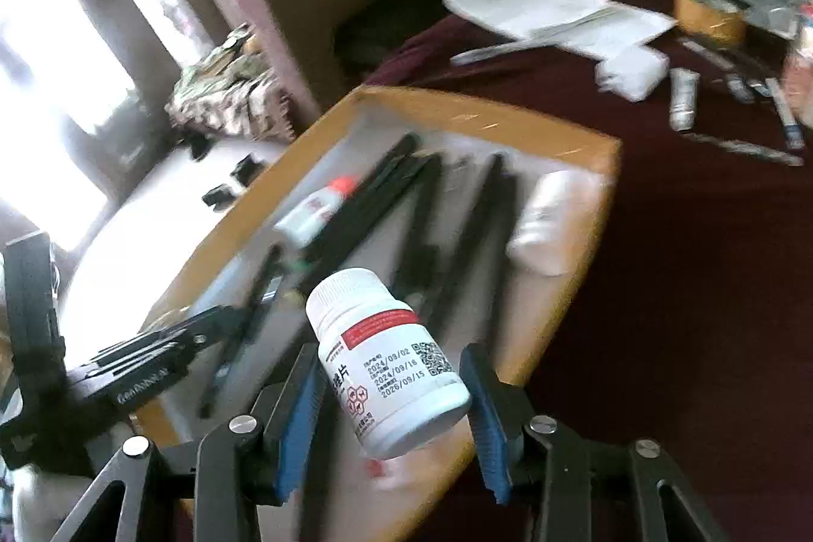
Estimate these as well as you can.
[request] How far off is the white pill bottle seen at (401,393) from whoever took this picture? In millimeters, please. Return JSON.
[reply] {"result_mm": 93}
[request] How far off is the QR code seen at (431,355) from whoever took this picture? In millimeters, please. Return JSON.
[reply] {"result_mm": 103}
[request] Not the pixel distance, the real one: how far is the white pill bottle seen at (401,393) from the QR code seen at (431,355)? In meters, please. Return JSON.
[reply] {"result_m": 0.016}
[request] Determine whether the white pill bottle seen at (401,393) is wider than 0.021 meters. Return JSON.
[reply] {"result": true}
